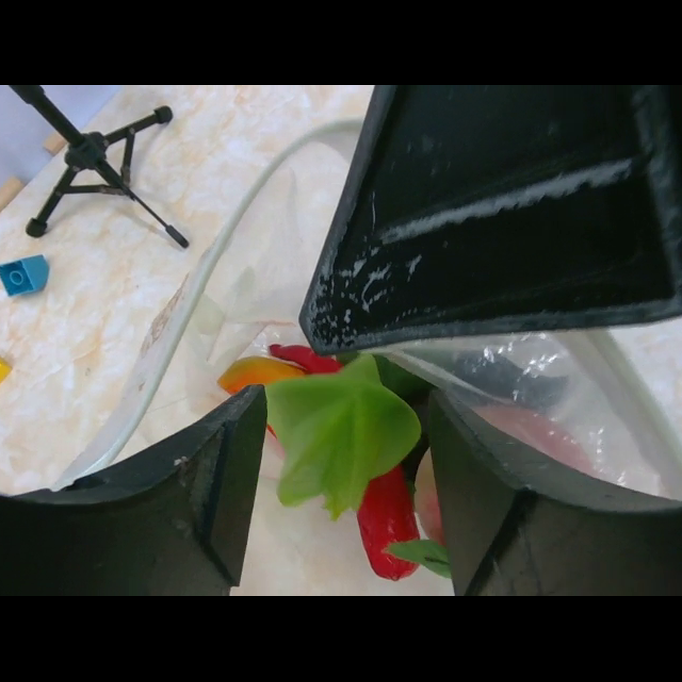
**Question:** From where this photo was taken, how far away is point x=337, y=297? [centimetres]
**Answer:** 10.5

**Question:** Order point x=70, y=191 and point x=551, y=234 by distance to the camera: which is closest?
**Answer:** point x=551, y=234

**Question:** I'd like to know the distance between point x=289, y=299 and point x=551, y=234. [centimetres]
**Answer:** 31.3

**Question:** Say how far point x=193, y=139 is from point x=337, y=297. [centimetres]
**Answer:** 46.4

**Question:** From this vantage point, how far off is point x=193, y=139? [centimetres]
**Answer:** 49.0

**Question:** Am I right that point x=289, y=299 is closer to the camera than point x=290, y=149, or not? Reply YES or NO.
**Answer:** YES

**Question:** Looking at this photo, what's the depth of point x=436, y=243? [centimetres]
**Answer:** 8.7

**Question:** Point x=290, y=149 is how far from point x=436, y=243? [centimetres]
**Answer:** 39.4

